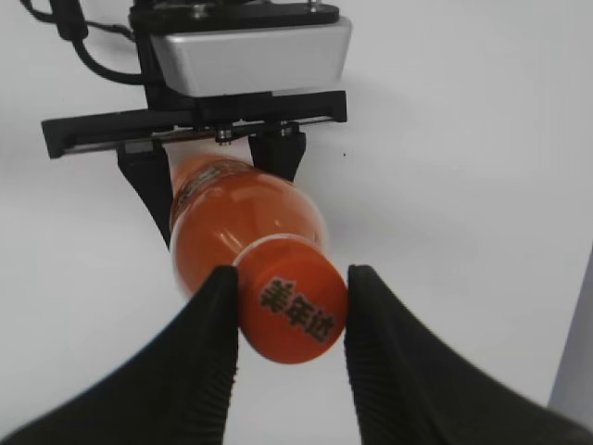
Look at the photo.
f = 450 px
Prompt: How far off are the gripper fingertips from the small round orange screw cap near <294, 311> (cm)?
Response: roughly 0.8 cm

